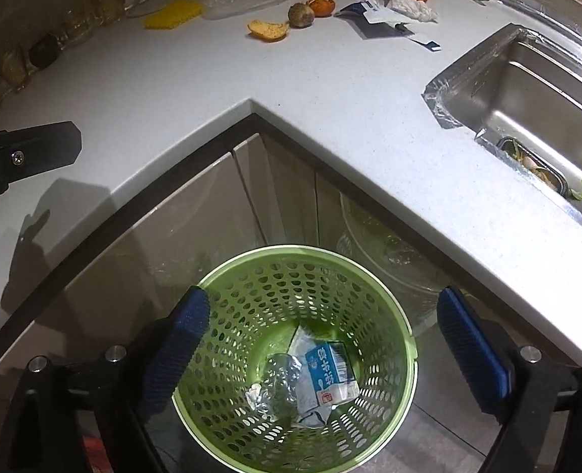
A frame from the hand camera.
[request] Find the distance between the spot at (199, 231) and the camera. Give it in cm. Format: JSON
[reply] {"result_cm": 35.1}
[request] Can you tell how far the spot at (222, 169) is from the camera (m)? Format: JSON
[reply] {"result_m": 0.312}
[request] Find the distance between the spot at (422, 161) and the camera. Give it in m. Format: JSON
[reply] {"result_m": 0.206}
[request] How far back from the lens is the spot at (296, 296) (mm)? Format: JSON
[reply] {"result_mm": 464}
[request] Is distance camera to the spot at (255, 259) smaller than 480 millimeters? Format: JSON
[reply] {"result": true}
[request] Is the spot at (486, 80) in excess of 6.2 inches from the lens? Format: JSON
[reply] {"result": true}
